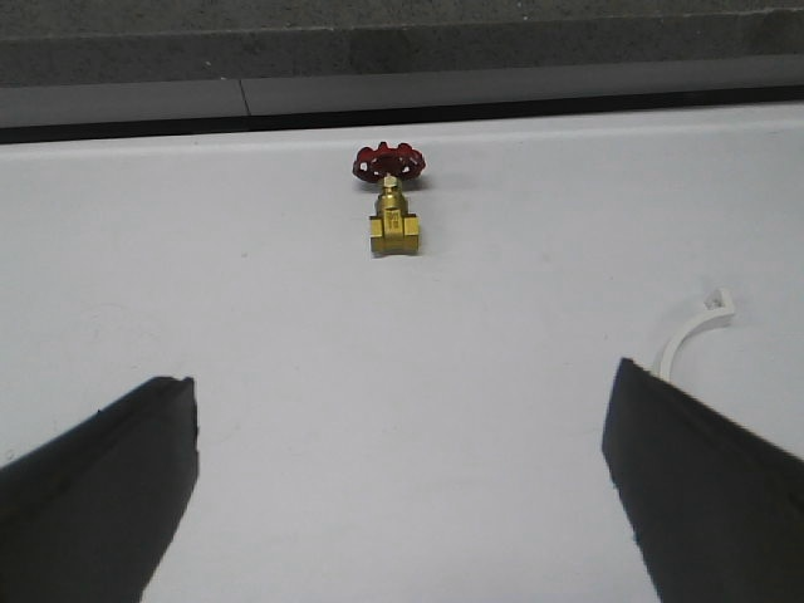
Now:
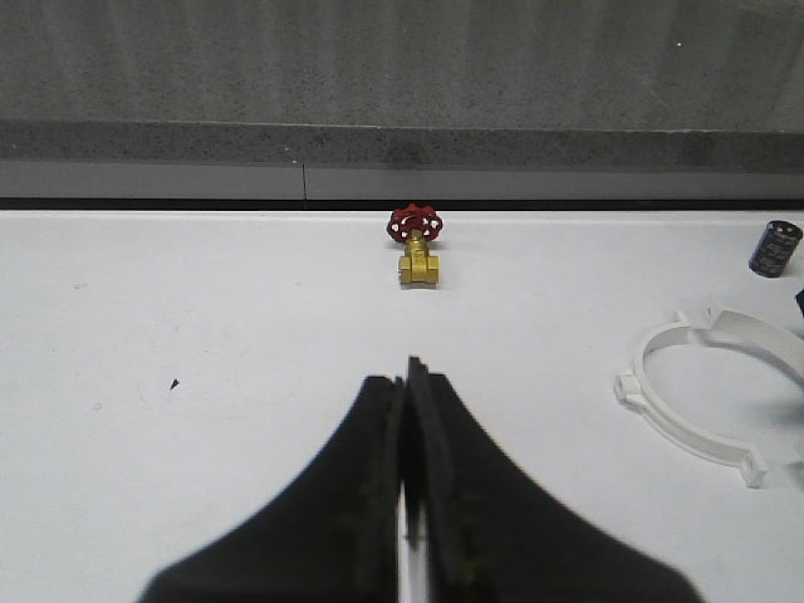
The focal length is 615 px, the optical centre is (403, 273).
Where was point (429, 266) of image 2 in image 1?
[406, 232]
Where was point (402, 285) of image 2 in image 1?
[374, 253]
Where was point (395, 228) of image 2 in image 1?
[363, 167]
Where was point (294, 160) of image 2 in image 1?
[222, 76]
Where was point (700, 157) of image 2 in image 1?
[781, 43]
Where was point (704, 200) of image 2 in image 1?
[775, 89]
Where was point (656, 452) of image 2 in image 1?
hidden
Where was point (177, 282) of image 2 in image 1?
[93, 258]
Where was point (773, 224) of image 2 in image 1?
out of view
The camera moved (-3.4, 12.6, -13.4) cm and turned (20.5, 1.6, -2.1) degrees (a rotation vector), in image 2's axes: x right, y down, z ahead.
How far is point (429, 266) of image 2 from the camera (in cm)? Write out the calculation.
Match in image 1: (406, 232)
Lens distortion: small
With the camera's turn undone = (406, 232) rotated by (-20.5, -1.6, 2.1) degrees = (386, 457)
Parallax in y = 457 - 266 = 191 px
Pixels from centre = 457 - 273 = 184 px
Depth = (focal length * move down - pixels from centre * move ahead) / parallax = (615 * 12.6 - 184 * (-13.4)) / 191 = (7749 - (-2465.6)) / 191 = 10214.6 / 191 = 53.5 cm
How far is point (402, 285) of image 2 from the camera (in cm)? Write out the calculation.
Match in image 1: (374, 253)
Lens distortion: small
With the camera's turn undone = (374, 253) rotated by (-20.5, -1.6, 2.1) degrees = (351, 479)
Parallax in y = 479 - 285 = 194 px
Pixels from centre = 479 - 273 = 206 px
Depth = (focal length * move down - pixels from centre * move ahead) / parallax = (615 * 12.6 - 206 * (-13.4)) / 194 = (7749 - (-2760.4)) / 194 = 10509.4 / 194 = 54.2 cm
